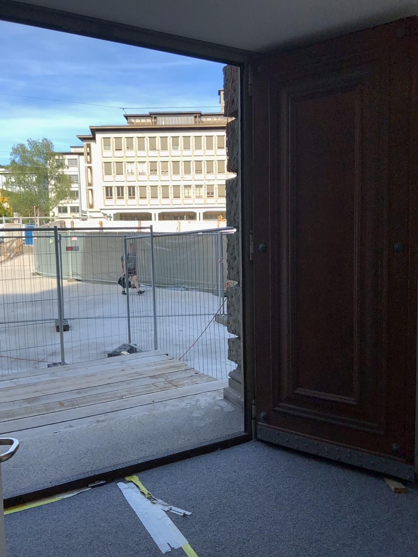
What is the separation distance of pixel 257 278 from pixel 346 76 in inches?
58.9

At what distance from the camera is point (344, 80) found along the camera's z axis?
2986 millimetres

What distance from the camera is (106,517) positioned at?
8.68 feet

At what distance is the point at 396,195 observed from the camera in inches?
113

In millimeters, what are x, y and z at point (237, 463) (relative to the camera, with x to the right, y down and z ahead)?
(204, 1334, 3244)

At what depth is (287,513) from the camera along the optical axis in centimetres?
265

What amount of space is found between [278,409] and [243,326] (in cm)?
66

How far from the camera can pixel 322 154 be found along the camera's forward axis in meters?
3.12

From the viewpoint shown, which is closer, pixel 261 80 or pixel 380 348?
pixel 380 348

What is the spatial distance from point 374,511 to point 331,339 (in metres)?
1.05

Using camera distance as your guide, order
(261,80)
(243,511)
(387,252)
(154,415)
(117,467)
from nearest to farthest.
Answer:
(243,511) → (387,252) → (117,467) → (261,80) → (154,415)

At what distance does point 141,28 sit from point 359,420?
2.88 meters

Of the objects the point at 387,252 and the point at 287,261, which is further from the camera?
the point at 287,261

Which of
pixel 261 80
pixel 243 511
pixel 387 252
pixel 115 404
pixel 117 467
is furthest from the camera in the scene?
pixel 115 404

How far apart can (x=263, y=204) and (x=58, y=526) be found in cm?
242

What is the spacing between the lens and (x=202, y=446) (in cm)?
346

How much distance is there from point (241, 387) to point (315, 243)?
50.7 inches

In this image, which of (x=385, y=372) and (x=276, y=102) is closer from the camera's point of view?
(x=385, y=372)

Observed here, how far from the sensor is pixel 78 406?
4.38 m

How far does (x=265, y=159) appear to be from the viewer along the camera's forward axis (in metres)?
3.39

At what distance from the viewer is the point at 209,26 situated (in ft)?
9.32

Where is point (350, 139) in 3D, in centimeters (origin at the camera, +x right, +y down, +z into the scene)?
(92, -86, 299)

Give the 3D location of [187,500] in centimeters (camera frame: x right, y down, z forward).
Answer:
(-13, 137, 279)
